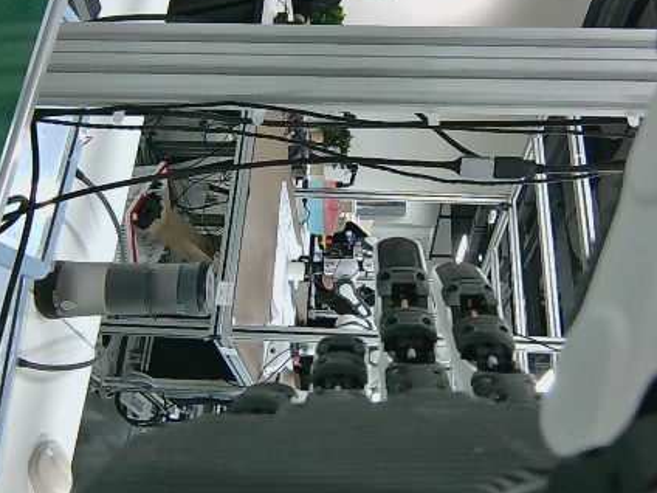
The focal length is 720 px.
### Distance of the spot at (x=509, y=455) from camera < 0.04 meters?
no

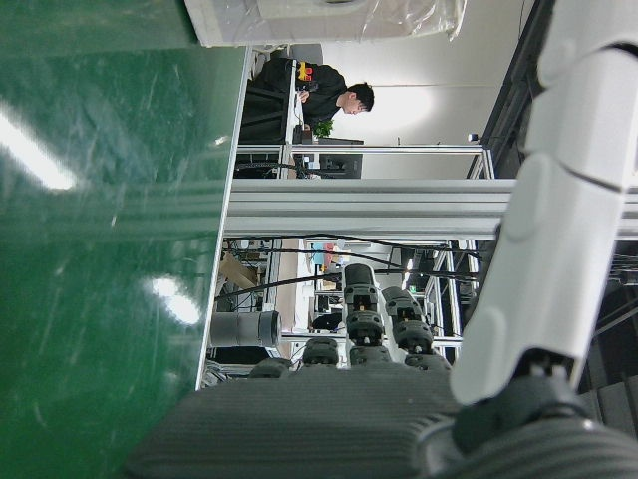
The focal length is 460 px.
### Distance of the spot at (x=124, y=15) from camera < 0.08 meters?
no

